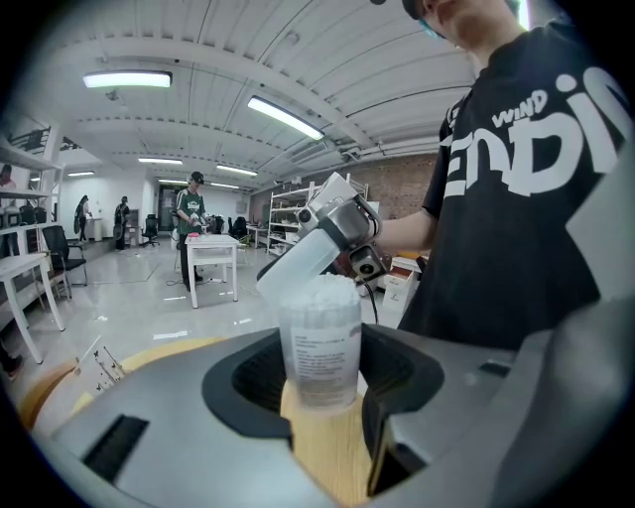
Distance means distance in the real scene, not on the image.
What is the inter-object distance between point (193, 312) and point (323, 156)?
3.579 m

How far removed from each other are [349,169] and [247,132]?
2.357 m

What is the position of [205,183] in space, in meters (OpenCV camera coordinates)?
(-4.323, -2.666, 4.520)

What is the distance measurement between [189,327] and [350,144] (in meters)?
3.731

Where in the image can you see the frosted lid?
[301, 266]

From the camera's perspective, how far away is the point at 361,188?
2668mm

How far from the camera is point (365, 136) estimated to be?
229.6 cm

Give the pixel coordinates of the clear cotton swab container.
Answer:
(319, 347)

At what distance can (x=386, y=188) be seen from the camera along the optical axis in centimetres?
256.1

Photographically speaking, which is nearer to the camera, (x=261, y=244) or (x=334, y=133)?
(x=334, y=133)

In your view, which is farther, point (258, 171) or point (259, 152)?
point (258, 171)

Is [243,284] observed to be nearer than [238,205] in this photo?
Yes

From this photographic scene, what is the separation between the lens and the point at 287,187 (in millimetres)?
4052

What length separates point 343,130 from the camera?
202.7 centimetres

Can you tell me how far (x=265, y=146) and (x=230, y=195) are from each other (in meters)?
3.081

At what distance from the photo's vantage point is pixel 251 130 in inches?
93.41

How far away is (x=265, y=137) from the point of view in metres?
2.663

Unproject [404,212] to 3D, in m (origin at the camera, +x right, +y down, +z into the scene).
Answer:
(1.474, -0.722, 2.397)

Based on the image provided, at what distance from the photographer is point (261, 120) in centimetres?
208.7
